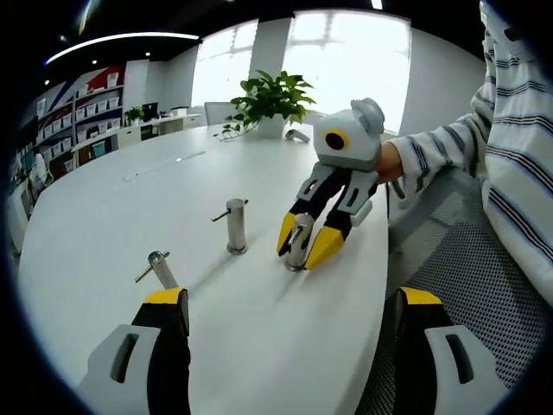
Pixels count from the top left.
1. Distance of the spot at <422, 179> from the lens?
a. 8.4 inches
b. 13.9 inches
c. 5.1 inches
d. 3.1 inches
a. 8.4 inches
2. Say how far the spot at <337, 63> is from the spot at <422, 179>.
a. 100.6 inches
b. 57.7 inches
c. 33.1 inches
a. 100.6 inches
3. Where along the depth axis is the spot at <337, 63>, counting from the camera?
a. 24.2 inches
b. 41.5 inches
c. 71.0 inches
c. 71.0 inches
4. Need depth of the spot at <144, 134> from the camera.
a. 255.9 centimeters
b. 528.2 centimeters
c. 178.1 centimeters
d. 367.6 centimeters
a. 255.9 centimeters
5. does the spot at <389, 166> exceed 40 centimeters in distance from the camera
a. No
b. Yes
a. No
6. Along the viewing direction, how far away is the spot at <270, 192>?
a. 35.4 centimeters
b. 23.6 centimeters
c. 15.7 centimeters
a. 35.4 centimeters
